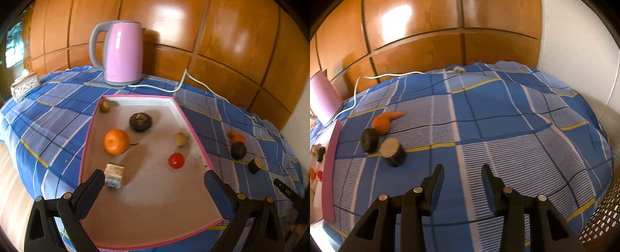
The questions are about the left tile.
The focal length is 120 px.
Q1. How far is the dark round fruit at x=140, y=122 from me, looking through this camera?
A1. That's 22.2 cm.

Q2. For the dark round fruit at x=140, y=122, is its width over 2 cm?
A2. yep

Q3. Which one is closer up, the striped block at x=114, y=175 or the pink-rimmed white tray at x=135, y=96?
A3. Going with the striped block.

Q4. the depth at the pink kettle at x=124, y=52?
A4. Roughly 30.8 cm.

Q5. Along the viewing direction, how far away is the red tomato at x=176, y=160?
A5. The camera is 17.6 cm from the red tomato at x=176, y=160.

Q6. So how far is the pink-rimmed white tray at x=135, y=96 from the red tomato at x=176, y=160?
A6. Roughly 19.4 cm.

